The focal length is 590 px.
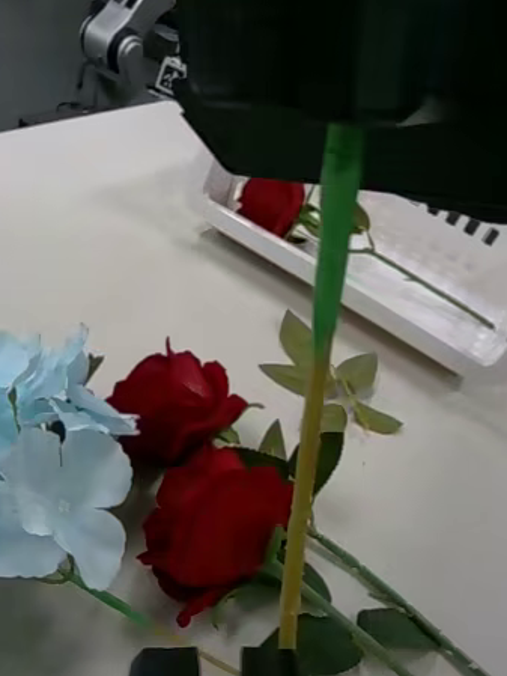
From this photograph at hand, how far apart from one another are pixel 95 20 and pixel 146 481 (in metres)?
1.996

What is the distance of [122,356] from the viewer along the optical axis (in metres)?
0.431

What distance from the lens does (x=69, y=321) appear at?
440 millimetres

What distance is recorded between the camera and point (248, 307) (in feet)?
1.794

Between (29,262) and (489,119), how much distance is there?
443 mm

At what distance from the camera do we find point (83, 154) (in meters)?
0.684

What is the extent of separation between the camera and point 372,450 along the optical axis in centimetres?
44.6

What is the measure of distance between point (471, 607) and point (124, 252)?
1.311 feet

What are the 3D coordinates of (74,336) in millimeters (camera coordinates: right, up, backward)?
(-79, 1, -258)

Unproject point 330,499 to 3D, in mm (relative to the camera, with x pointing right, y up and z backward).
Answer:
(51, -108, -391)

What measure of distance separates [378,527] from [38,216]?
40.1cm

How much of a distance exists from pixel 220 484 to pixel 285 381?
0.202 meters

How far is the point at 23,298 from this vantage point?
44.1 cm

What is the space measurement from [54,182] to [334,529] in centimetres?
44.7

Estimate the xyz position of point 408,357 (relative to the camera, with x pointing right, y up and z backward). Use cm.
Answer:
(14.8, -1.9, -57.6)

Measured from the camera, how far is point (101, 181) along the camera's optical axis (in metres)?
0.647

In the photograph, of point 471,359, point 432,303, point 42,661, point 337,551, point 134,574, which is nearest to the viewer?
point 42,661

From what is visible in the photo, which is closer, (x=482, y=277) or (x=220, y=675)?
(x=220, y=675)

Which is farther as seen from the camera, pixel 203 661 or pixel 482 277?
pixel 482 277

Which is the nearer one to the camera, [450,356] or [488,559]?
[488,559]

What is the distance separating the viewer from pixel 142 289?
1.666 ft

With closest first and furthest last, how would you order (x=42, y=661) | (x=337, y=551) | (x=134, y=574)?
(x=42, y=661), (x=134, y=574), (x=337, y=551)

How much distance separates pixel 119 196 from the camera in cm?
63.3
